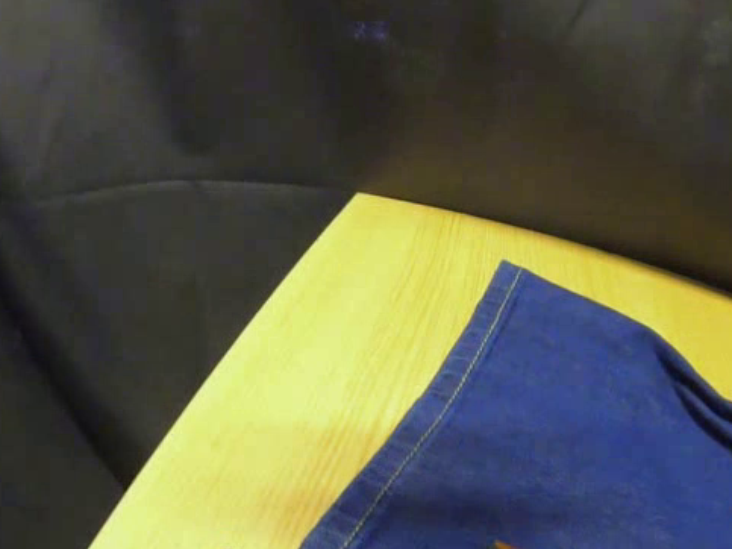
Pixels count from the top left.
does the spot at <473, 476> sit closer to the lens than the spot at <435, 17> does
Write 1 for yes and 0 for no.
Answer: 1
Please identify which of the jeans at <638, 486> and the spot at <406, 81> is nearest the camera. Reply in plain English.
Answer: In the depth comparison of the jeans at <638, 486> and the spot at <406, 81>, the closer one is the jeans at <638, 486>.
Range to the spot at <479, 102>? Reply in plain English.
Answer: The depth of the spot at <479, 102> is 28.7 centimeters.
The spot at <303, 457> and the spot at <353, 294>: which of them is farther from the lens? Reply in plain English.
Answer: Of the spot at <303, 457> and the spot at <353, 294>, the one farther from the camera is the spot at <353, 294>.
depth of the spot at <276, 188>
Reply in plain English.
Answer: The camera is separated from the spot at <276, 188> by 37.0 centimeters.
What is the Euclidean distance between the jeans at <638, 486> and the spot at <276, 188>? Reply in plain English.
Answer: The distance separating the jeans at <638, 486> and the spot at <276, 188> is roughly 32.8 centimeters.
